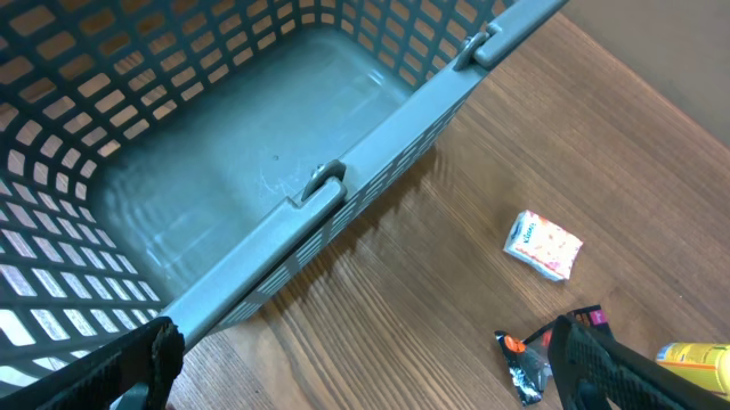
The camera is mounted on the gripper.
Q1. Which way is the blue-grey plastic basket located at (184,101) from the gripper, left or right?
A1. Left.

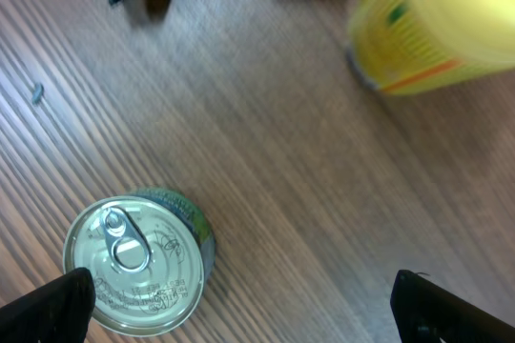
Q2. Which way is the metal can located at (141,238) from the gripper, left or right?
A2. Left.

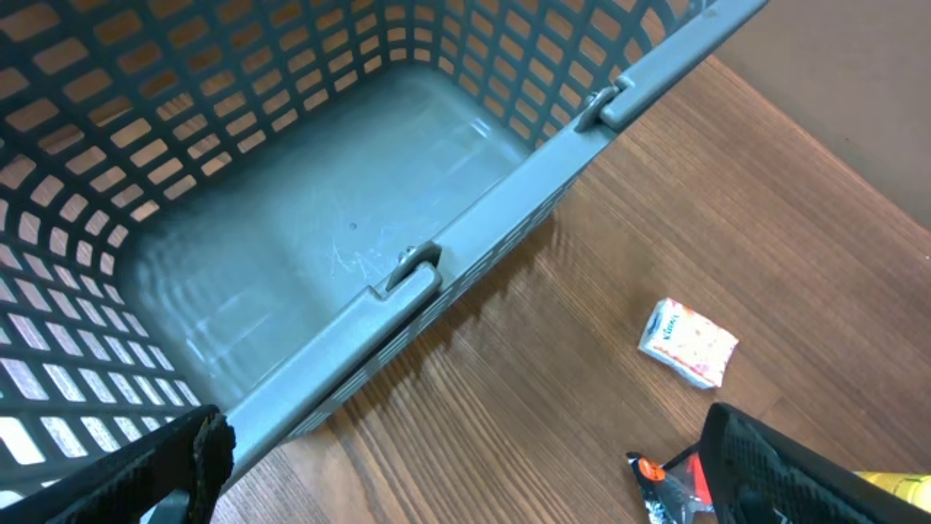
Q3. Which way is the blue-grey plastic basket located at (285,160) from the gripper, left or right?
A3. Left.

